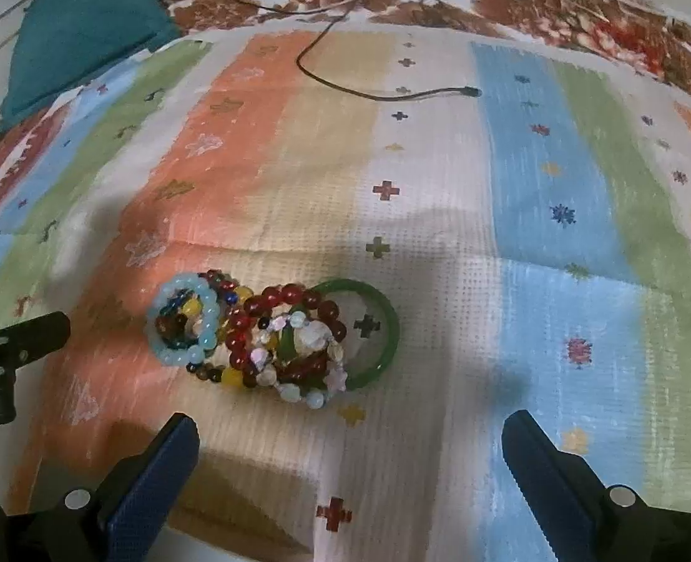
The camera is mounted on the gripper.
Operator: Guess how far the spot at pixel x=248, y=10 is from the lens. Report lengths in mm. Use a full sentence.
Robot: The spot at pixel x=248, y=10 sits 575 millimetres from the camera.
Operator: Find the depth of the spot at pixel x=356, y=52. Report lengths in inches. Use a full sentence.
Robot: The distance from the camera to the spot at pixel x=356, y=52 is 17.0 inches.
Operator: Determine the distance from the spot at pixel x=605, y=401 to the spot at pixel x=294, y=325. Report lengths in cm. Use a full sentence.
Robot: The vector from the spot at pixel x=605, y=401 to the spot at pixel x=294, y=325 has a length of 20.5 centimetres.
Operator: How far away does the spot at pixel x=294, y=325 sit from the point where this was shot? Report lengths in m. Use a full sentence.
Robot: In camera coordinates, the spot at pixel x=294, y=325 has a depth of 0.235 metres.
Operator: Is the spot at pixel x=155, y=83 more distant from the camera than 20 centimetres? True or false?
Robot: true
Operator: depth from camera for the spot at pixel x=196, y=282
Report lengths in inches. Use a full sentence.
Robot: Measured from the camera, the spot at pixel x=196, y=282 is 10.1 inches away.
